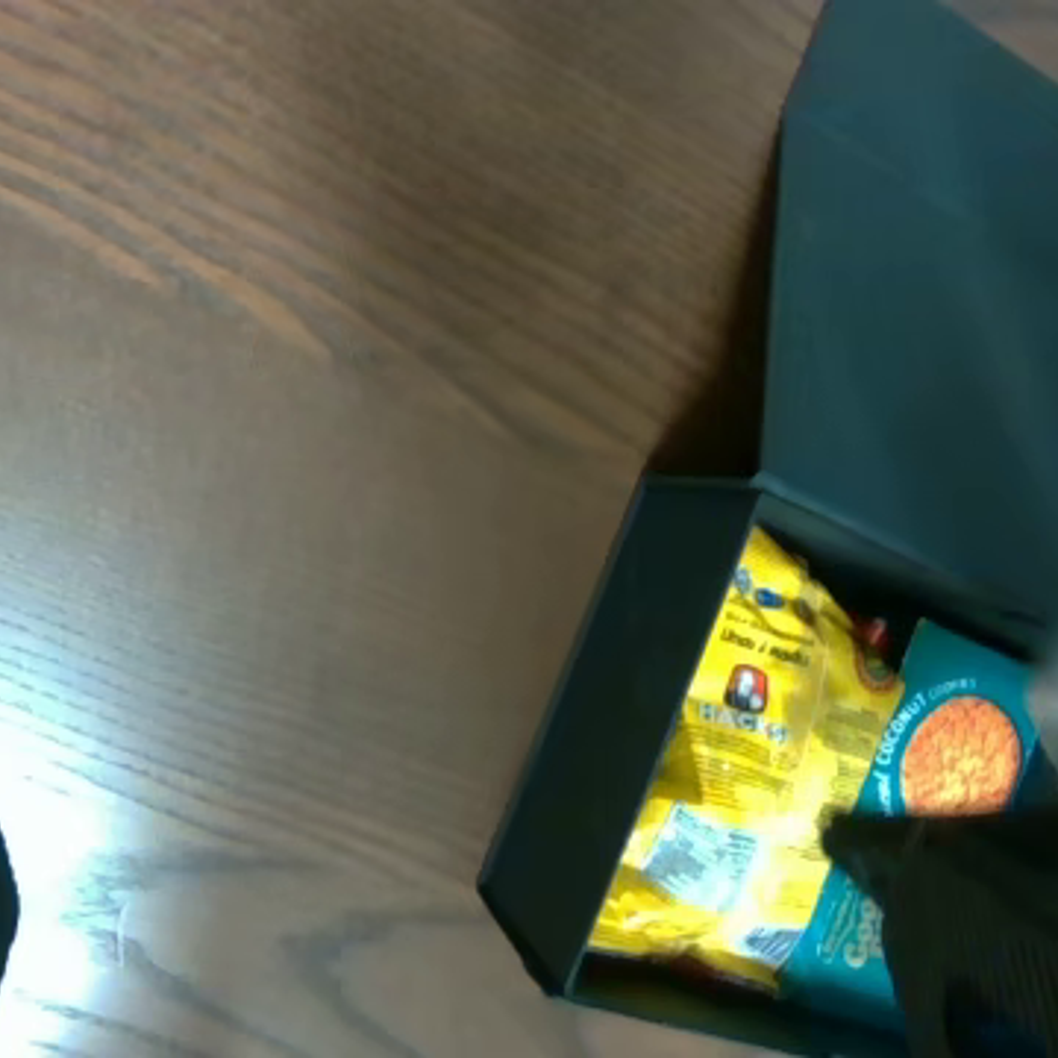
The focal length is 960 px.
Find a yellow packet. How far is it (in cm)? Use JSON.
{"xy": [792, 700], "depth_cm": 34.6}
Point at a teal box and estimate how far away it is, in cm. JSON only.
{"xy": [953, 753], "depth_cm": 38.1}
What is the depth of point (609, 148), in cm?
37.5
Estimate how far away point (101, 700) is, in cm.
34.1
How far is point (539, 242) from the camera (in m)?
0.370
